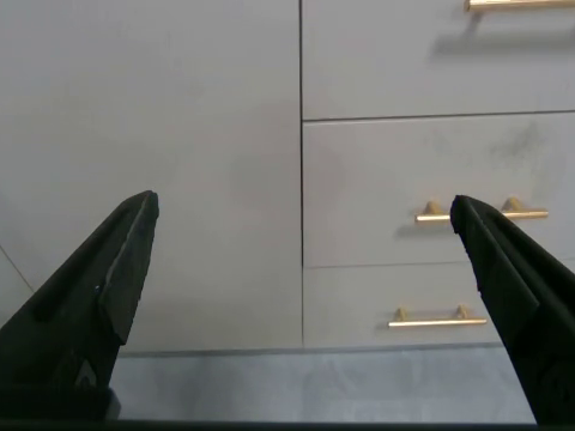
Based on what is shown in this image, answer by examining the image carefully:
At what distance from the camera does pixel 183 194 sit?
1.415 feet

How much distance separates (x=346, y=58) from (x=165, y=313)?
1.487 ft

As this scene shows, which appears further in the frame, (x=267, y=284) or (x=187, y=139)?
(x=267, y=284)

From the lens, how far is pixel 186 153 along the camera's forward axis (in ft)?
1.30

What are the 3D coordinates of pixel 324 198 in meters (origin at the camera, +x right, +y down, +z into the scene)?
(0.040, -0.020, 0.436)

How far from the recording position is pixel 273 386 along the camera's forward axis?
2.345ft

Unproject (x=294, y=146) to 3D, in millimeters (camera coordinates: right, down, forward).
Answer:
(6, -70, 391)

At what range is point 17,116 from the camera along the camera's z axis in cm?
36.6

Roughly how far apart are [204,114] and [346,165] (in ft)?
0.50

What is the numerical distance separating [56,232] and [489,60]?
509 mm

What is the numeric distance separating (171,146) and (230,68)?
0.340 ft

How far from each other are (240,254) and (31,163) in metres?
0.26

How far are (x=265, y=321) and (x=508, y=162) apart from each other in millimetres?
396

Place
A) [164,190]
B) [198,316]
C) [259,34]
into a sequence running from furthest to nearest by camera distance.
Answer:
[198,316]
[164,190]
[259,34]

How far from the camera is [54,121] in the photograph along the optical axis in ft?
1.21

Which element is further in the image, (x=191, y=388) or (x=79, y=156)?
(x=191, y=388)

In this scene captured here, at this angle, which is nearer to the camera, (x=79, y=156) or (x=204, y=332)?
(x=79, y=156)

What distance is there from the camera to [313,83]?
348 millimetres

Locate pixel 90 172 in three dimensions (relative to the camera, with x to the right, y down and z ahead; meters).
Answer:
(-0.214, -0.046, 0.413)

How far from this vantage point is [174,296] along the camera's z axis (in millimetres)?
560

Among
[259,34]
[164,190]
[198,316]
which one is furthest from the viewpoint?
[198,316]

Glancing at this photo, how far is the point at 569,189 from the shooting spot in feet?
1.43

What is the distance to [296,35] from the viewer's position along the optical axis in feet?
1.05
